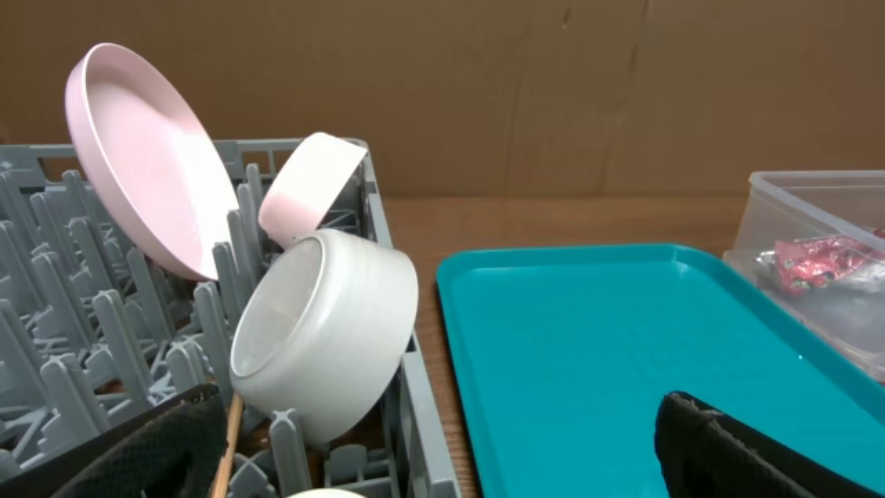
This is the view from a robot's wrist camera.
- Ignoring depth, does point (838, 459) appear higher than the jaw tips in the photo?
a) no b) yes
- a
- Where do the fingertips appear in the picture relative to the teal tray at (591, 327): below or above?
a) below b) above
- a
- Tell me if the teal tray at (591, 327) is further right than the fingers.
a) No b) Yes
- b
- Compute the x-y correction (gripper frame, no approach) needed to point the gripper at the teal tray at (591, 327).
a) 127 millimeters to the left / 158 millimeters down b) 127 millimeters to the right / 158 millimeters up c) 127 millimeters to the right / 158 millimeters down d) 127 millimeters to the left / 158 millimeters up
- c
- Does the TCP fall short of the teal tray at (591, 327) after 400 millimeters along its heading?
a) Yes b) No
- b
